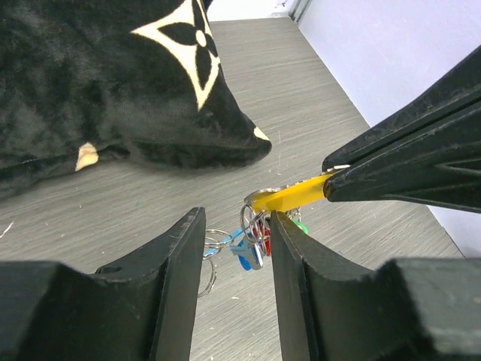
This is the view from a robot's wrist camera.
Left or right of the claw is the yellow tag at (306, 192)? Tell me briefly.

From the hand's current position, the yellow tag at (306, 192) is to the right.

